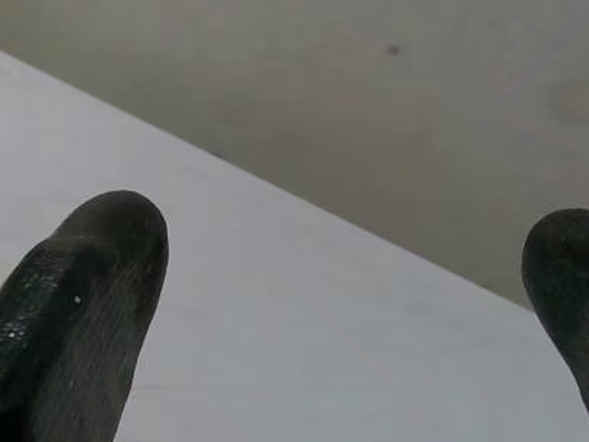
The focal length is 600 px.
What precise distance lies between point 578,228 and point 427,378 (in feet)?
0.781

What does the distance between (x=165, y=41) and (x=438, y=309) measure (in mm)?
552

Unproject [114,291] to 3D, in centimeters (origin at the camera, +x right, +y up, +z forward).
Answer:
(-2.3, -0.9, 7.6)

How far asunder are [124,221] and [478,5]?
45.6 cm

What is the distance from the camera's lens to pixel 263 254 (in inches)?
15.26

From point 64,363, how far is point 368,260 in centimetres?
35.2

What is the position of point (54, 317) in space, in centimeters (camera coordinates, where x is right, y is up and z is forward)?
(-2.6, -1.0, 6.5)

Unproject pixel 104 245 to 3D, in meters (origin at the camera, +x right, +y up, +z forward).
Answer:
(-0.025, -0.003, 0.078)

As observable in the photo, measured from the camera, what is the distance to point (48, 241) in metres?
0.080

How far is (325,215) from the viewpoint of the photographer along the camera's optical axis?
455 mm

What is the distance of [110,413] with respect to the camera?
8.1 cm

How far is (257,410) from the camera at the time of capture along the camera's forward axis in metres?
0.267

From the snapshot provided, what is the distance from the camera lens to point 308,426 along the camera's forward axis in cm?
26.5

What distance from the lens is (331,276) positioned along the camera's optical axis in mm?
381

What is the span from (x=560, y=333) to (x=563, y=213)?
1.9 centimetres

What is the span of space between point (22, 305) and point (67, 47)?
0.838m

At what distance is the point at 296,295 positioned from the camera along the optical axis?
13.99 inches

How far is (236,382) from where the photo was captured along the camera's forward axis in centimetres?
28.0
